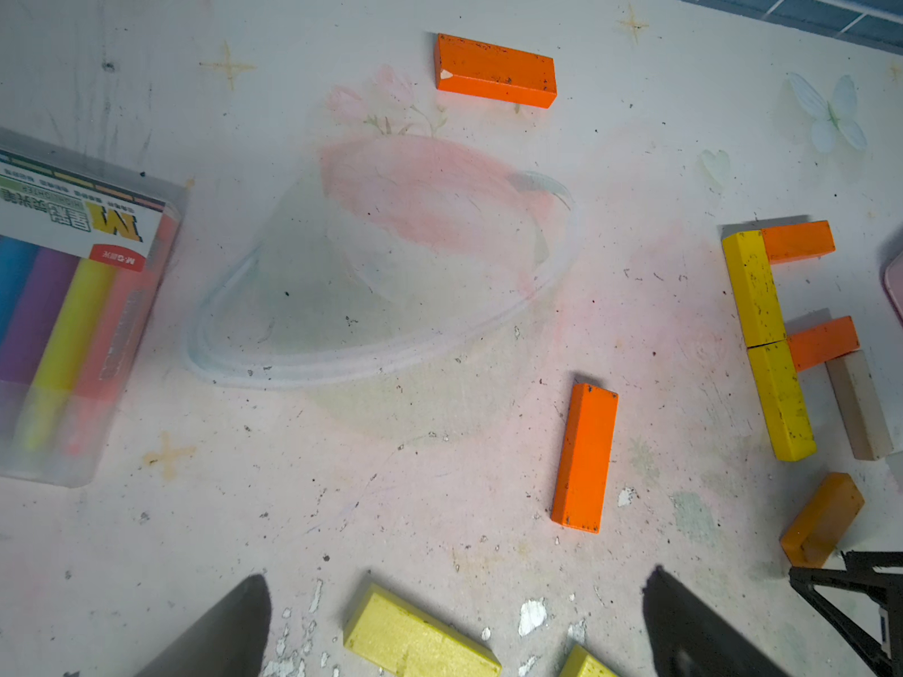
Shift the hand to face the orange block at (481, 69): how much over and up or down? Right 17 millimeters, up 137 millimeters
Tell the distance of the fingers tips to the orange wooden plank at (825, 343). 396 millimeters
The yellow block at (771, 359) — left of the gripper or not? Nope
